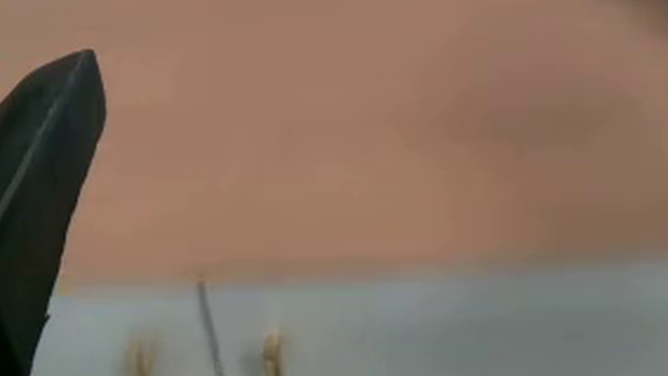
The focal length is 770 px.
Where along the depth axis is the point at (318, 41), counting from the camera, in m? 0.561
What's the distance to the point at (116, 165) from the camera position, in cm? 45.7
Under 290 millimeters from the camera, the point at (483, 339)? nope
